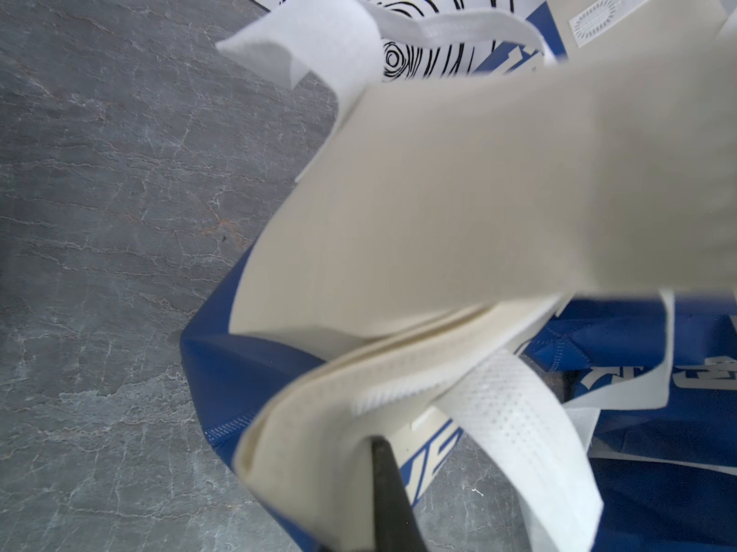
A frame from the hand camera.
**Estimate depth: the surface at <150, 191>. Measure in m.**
Approximately 0.269 m

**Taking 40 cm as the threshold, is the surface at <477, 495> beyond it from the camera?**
No

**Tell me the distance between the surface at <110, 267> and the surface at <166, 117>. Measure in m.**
Approximately 0.146 m

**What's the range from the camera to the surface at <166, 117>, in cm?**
Approximately 29.6 cm

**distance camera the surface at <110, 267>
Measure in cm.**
Approximately 23.9 cm

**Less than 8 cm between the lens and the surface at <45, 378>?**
No

